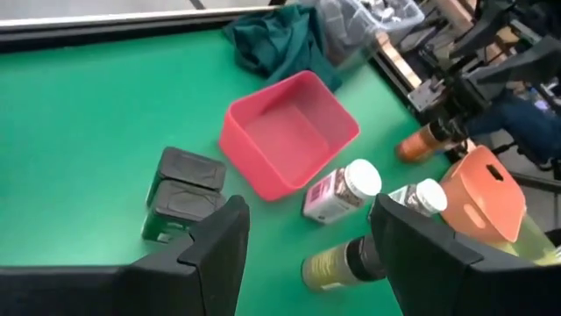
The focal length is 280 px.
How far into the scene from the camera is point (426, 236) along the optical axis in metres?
0.071

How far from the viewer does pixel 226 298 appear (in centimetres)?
7.8

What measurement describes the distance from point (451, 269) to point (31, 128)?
1.191 ft

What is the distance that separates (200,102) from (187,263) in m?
0.364

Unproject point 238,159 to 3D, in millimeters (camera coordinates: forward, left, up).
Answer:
(354, 55, 2)

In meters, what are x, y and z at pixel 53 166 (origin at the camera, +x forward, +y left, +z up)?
(0.273, 0.223, -0.005)

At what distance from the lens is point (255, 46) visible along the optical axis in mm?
455

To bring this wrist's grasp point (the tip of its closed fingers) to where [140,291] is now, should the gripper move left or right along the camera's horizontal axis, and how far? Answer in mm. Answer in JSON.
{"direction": "left", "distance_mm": 30}

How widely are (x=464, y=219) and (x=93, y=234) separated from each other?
561 mm

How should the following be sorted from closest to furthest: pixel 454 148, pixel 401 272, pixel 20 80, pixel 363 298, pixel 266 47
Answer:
pixel 401 272 → pixel 20 80 → pixel 363 298 → pixel 266 47 → pixel 454 148

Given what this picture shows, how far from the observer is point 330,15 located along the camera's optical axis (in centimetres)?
50.0

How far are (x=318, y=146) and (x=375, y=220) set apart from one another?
0.368 meters

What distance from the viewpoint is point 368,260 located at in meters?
0.269

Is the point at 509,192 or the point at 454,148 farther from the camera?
the point at 454,148

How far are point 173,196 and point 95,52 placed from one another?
0.248m

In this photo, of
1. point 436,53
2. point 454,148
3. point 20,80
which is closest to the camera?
point 20,80

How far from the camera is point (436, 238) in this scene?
7.0cm

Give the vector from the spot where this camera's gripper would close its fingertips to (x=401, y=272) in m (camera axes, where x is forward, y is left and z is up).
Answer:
(-0.027, -0.025, -0.014)

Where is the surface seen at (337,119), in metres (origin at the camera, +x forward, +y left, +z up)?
(0.448, -0.085, 0.064)

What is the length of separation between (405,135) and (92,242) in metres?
0.593

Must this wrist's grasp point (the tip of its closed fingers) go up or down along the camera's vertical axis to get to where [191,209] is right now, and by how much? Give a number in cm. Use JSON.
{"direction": "down", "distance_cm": 2.1}

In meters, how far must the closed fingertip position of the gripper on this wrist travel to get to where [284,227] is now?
0.267

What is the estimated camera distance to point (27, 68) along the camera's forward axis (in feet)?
0.990

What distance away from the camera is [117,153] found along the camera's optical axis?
0.307m

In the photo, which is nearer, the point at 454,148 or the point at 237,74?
the point at 237,74

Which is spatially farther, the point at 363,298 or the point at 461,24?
the point at 461,24

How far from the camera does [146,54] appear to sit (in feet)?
1.267
